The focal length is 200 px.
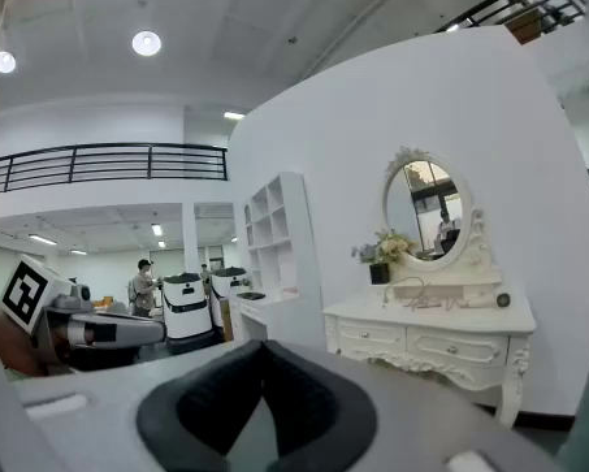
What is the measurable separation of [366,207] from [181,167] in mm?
3565

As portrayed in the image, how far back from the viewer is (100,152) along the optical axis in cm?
257.2

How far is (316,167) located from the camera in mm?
1824

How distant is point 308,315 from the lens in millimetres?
1767

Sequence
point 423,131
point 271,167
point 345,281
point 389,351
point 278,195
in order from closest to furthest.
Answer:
point 389,351, point 423,131, point 345,281, point 278,195, point 271,167

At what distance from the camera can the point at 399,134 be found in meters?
1.15

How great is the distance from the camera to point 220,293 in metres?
2.64

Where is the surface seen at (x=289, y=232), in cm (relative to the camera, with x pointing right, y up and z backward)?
(-4.6, 3.6, -179.1)

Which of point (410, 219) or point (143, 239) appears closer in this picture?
point (410, 219)

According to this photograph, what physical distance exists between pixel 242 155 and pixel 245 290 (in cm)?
224.3

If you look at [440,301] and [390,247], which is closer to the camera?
[440,301]

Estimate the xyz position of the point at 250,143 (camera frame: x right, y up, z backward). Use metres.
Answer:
(-0.670, 1.479, -2.916)

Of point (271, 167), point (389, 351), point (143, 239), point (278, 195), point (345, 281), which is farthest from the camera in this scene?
point (143, 239)

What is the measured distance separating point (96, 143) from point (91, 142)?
0.556ft

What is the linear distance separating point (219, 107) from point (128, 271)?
536.3cm

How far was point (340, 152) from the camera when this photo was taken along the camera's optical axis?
156.9cm

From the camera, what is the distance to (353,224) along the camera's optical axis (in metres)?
1.53

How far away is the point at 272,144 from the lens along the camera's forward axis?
2418 millimetres

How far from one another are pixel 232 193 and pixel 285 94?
215.3cm

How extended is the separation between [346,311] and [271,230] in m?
1.31

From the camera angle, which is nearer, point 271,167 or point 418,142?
point 418,142

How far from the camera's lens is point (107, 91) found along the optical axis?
8.498 feet

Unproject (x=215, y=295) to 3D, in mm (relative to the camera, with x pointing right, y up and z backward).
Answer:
(-1155, -888, -2662)
